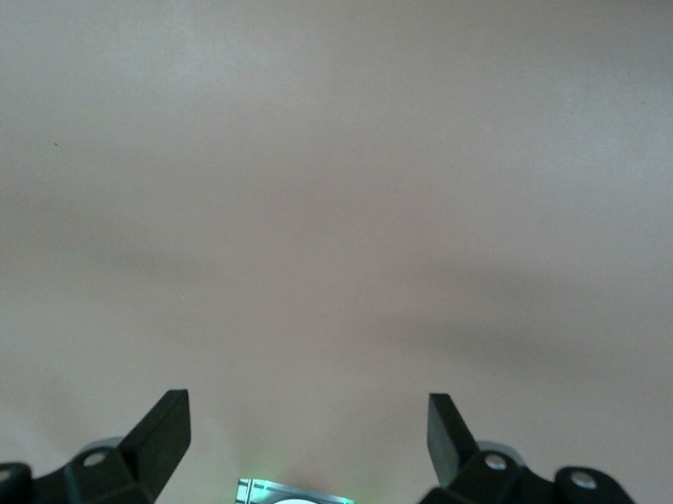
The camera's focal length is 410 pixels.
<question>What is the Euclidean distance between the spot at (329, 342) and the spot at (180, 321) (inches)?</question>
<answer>8.7</answer>
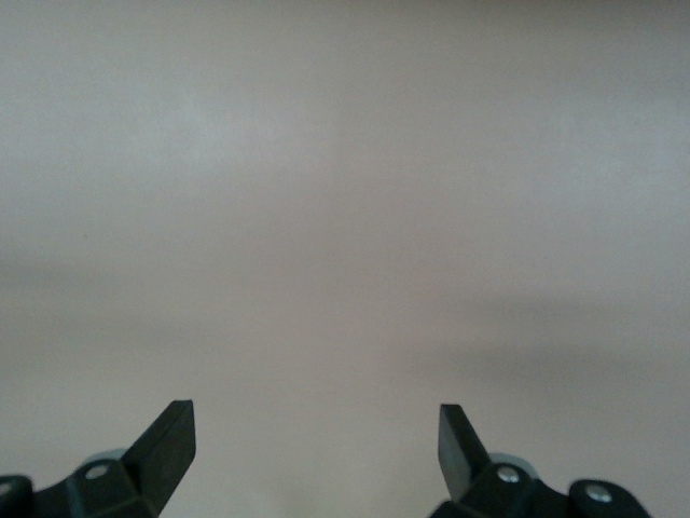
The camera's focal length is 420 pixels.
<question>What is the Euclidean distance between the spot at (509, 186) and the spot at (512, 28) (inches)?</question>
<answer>7.6</answer>
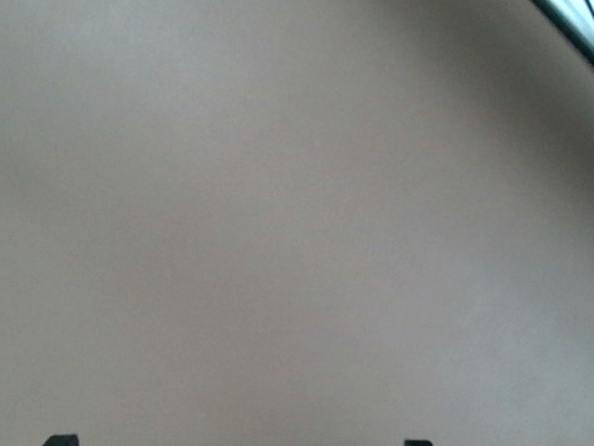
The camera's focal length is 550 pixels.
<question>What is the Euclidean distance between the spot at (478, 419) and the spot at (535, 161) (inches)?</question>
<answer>10.9</answer>
